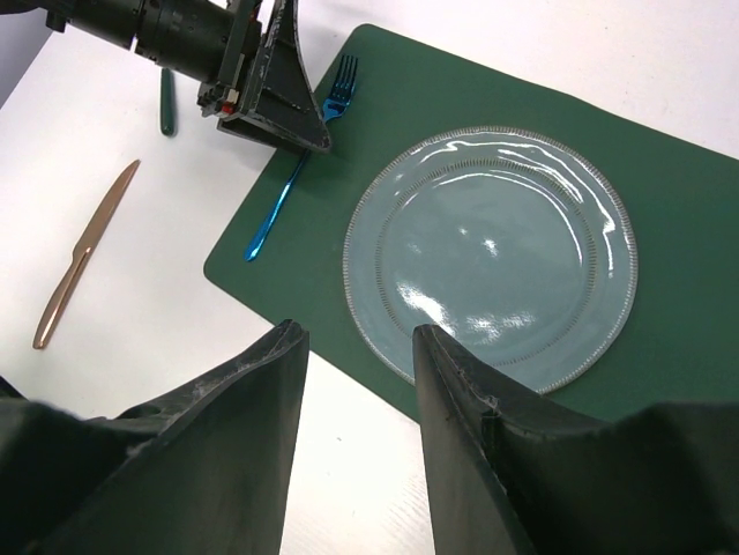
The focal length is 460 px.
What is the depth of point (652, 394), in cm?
32.1
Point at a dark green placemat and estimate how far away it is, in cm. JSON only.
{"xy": [673, 352], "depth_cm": 32.4}
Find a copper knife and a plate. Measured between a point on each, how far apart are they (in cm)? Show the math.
Copper knife: pixel (94, 231), depth ≈ 47.7 cm
Plate: pixel (491, 236), depth ≈ 36.8 cm
Gap in the image plane ≈ 39.1 cm
Depth gap = 47.7 − 36.8 = 10.9 cm
Total distance = √(gap in the image plane² + depth gap²) = √(39.1² + 10.9²) = 40.6 cm
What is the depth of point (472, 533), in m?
0.077
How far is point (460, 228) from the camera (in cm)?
37.6
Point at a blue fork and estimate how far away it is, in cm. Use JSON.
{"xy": [337, 103], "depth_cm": 43.9}
